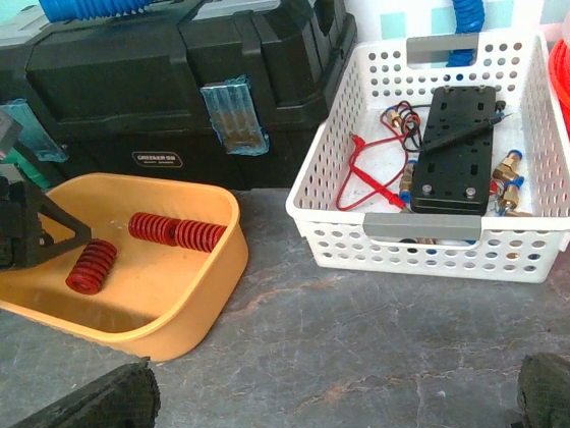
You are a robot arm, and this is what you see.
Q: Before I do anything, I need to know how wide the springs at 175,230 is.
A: about 1.1 inches
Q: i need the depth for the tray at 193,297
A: about 11.6 inches
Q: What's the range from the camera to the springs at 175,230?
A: about 16.0 inches
